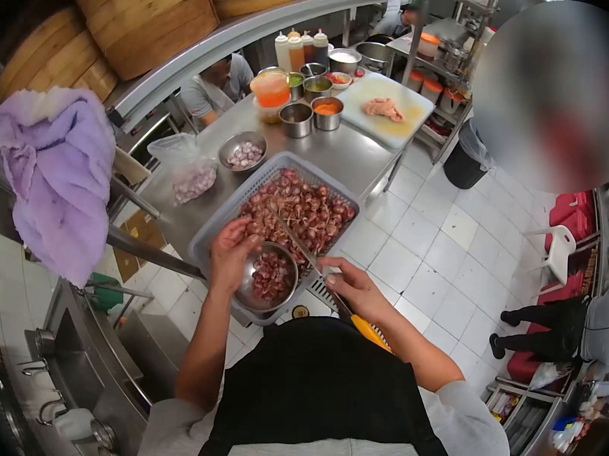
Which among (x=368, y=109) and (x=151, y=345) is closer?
(x=368, y=109)

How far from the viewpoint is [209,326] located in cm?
37.9

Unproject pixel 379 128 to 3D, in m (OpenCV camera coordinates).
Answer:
(0.287, -0.383, 0.803)

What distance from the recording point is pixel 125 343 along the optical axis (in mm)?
934

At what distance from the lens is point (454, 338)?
1.20 metres

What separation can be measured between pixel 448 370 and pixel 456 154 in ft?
5.43

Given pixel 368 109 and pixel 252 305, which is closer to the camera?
pixel 252 305

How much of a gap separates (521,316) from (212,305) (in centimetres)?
201.7

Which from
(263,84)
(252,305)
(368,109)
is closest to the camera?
(252,305)

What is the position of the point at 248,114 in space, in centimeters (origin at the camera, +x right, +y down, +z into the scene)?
(-23.3, -48.2, 88.5)

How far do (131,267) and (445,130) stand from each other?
8.745 feet

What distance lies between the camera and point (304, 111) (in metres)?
0.78

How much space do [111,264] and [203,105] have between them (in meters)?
1.50

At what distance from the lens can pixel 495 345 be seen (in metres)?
1.04

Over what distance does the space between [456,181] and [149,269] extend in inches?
98.48

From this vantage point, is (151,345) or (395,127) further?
(151,345)

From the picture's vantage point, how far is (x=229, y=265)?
41.3cm

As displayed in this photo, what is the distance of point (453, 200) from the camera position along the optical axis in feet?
5.03

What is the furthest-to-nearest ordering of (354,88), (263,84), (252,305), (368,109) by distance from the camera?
(354,88)
(368,109)
(263,84)
(252,305)

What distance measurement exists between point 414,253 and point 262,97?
1321 mm

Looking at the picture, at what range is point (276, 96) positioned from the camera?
73.1 cm

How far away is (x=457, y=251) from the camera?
1390 millimetres

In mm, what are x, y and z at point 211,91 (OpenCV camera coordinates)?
(-469, -702, 968)
